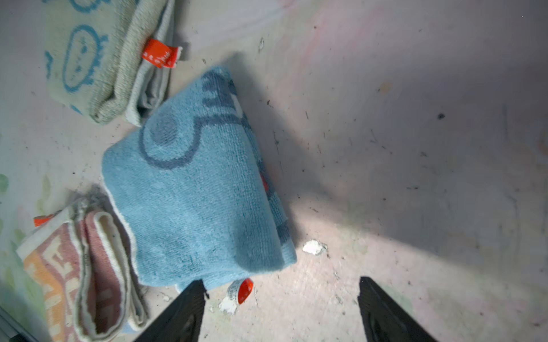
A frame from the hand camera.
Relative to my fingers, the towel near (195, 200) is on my left.
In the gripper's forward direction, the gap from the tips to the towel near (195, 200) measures 4.8 centimeters.
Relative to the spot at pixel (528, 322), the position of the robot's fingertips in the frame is higher.
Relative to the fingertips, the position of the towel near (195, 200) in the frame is higher.
